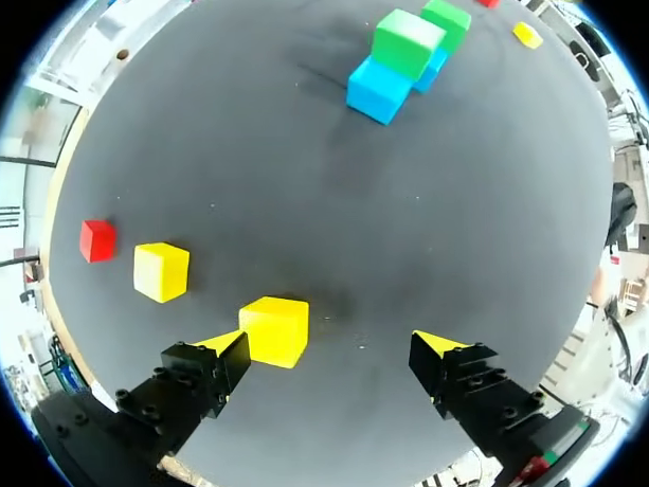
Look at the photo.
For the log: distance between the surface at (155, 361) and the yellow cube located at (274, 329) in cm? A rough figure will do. 16 cm.
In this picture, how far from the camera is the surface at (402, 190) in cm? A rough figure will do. 13 cm.
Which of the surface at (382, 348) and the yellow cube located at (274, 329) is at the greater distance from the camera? The surface at (382, 348).
